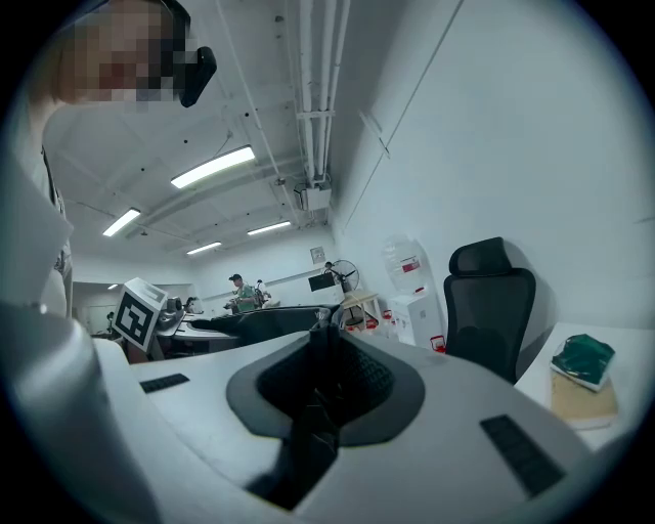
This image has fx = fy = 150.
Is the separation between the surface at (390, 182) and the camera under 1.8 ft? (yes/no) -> No.
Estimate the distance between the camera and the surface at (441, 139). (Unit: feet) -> 2.1
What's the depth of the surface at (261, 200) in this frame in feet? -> 12.0
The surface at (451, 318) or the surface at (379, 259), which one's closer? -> surface at (451, 318)
